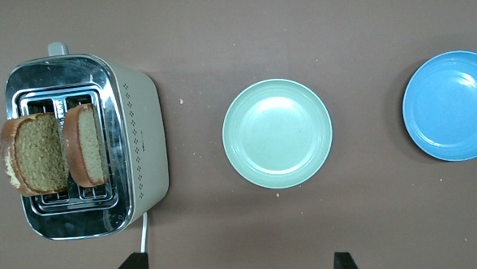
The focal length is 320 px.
Moving sideways, through which edge could the toaster leave the frame only after the longer trip: left or right?
A: left
B: right
B
If the toaster slid sideways at a constant speed, which way, right or left, would get it out of the photo later?
A: right
B: left
A
